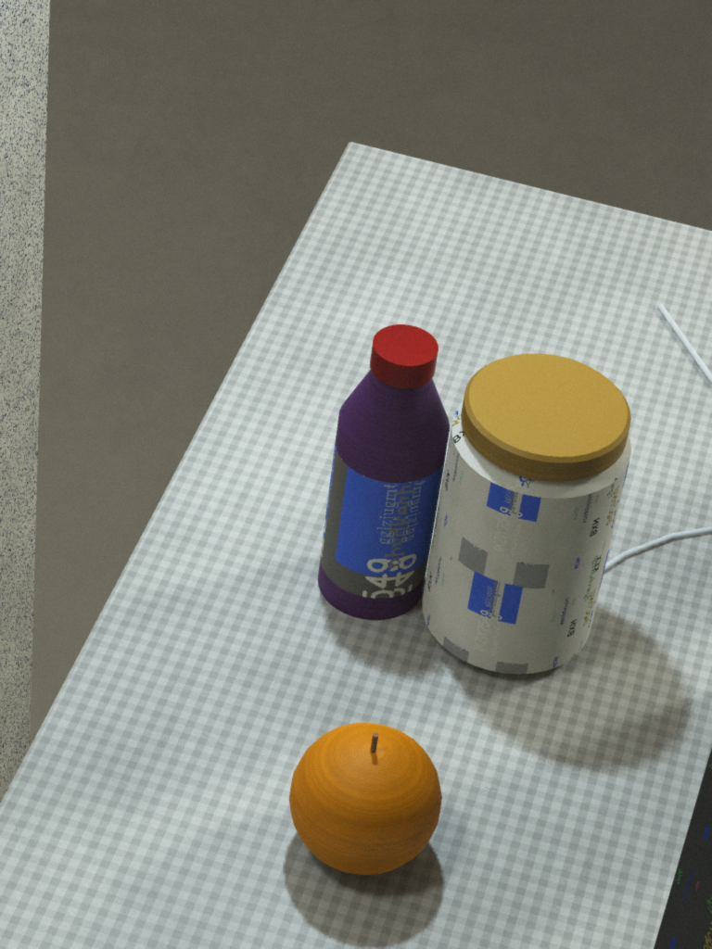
1. How far back from the lens is the bottle located at column 385, row 480?
46.0 inches
2. What's the camera's distance to the spot at column 394, row 805?
42.2 inches
3. Please report the distance between the lens and the jar located at column 527, row 512.
44.7 inches
